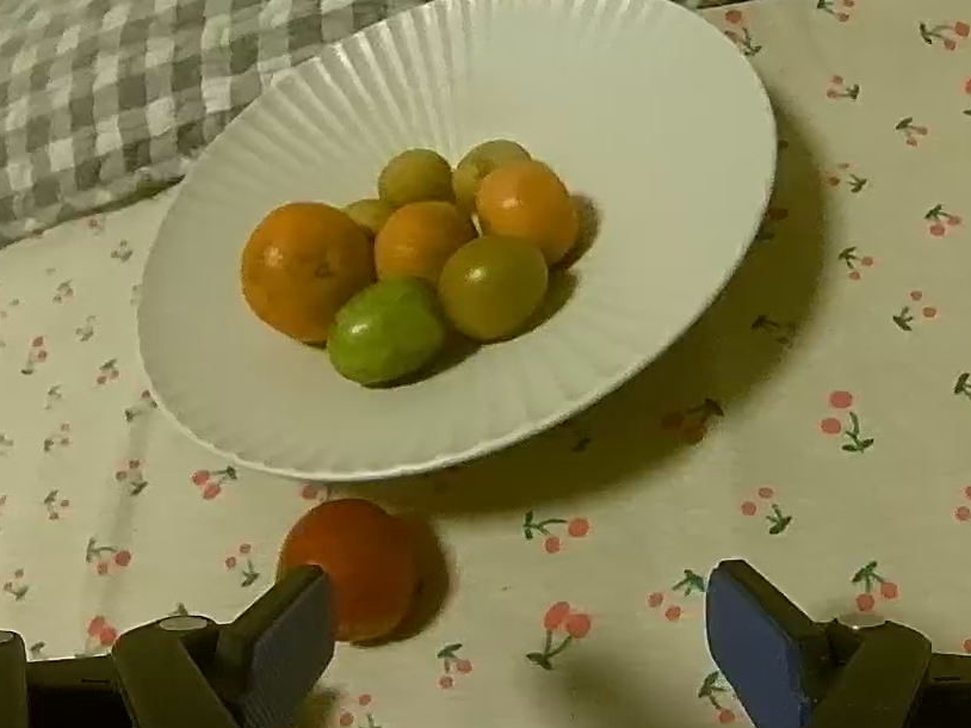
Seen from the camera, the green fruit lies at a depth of twenty-four centimetres.
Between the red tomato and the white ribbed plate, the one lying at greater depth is the white ribbed plate.
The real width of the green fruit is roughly three centimetres.
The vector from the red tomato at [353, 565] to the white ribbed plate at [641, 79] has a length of eighteen centimetres.
